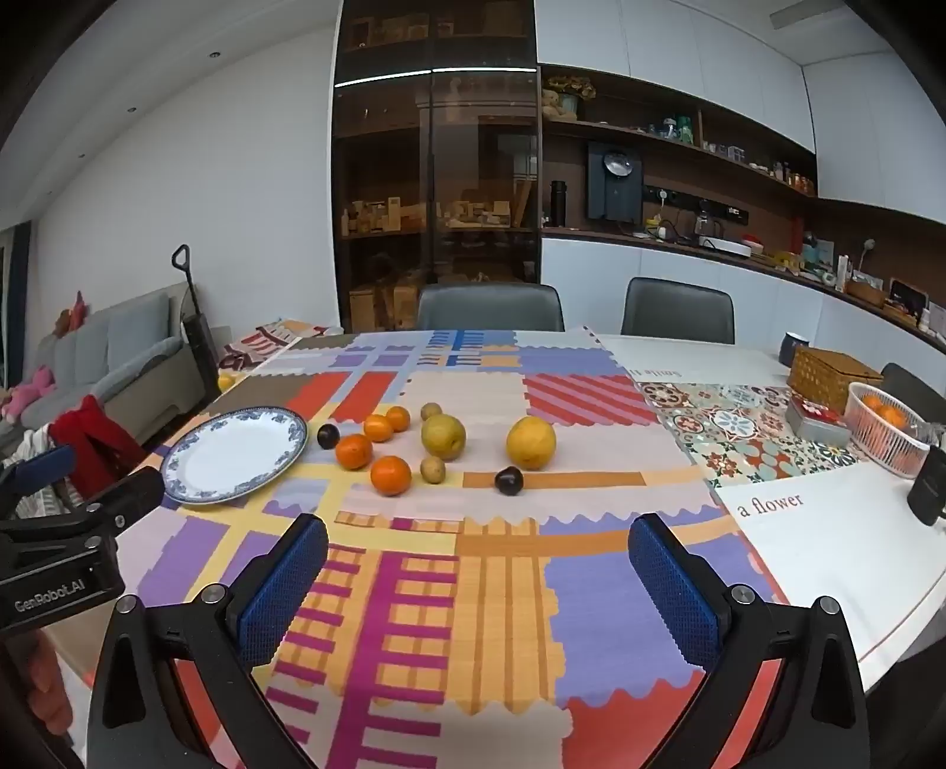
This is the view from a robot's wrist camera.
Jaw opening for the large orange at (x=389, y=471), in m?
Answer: roughly 0.041m
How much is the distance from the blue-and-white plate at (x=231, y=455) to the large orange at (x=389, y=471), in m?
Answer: About 0.242m apart.
